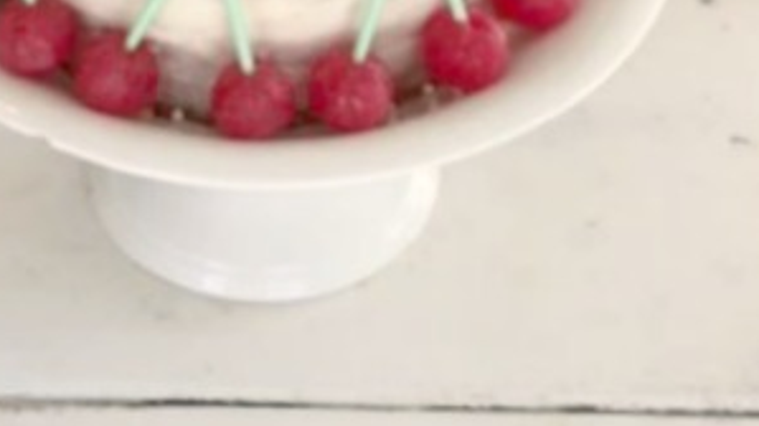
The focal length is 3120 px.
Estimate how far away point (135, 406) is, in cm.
95.5
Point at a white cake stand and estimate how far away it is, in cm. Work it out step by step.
Pixel: (321, 176)
Endpoints: (1, 122), (663, 1)
Size in pixels = √((663 - 1)² + (122 - 1)²) = 673 px
Physical size ≈ 20.6 cm
Depth = focal length × physical size / size in pixels = 3120 × 20.6 / 673 = 95.5 cm
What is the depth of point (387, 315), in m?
0.976
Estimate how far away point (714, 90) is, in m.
1.047
